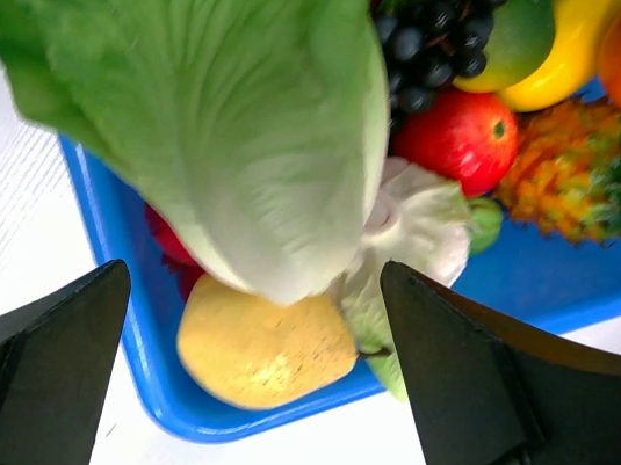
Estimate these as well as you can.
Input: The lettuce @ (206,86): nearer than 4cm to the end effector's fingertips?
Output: no
